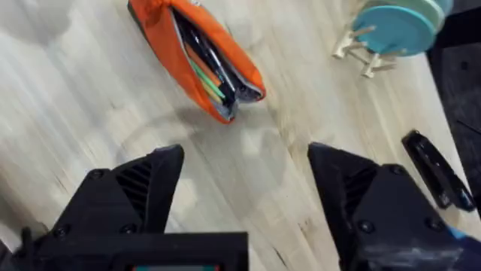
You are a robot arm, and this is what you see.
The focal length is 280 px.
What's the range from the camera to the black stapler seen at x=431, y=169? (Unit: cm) 52.7 cm.
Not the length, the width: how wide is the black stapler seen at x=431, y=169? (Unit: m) 0.058 m.
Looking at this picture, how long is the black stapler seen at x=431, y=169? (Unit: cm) 17.1 cm.
